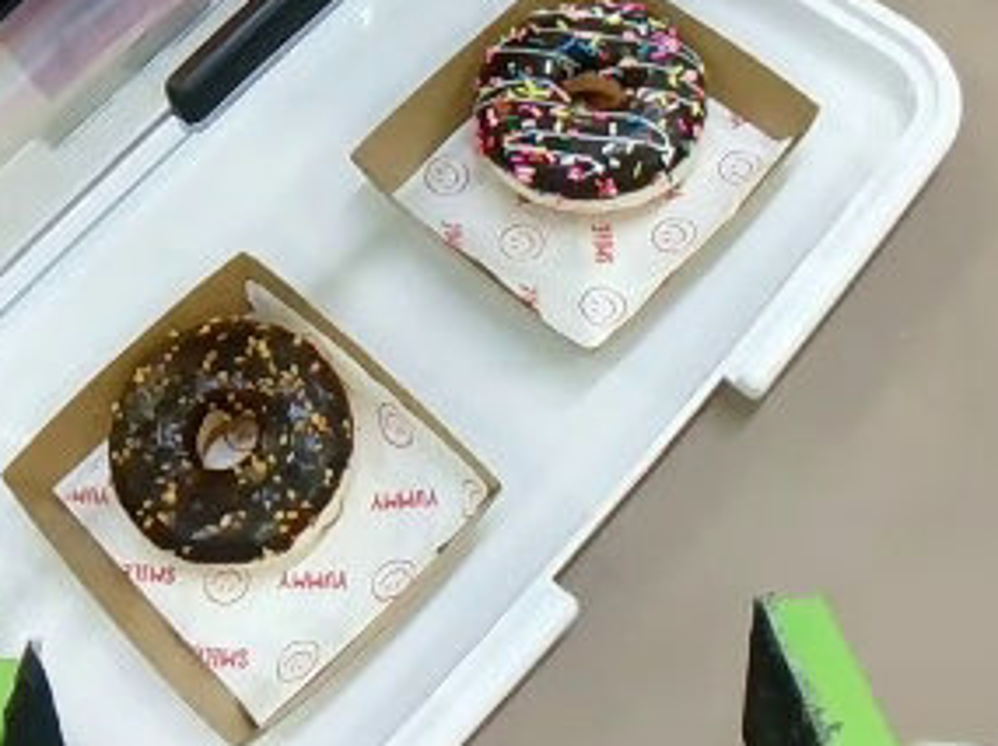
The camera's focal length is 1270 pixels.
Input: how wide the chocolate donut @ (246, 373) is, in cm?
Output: Approximately 9.1 cm.
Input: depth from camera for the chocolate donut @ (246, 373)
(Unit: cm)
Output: 46.6 cm from the camera.
